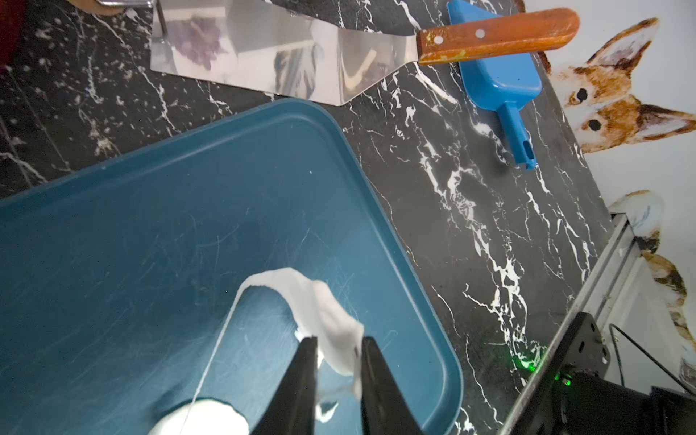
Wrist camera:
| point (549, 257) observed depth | 28.8 cm |
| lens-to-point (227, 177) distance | 15.7 cm |
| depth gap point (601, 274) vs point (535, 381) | 7.4 cm |
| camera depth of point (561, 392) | 25.1 cm |
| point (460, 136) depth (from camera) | 25.6 cm |
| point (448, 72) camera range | 26.1 cm |
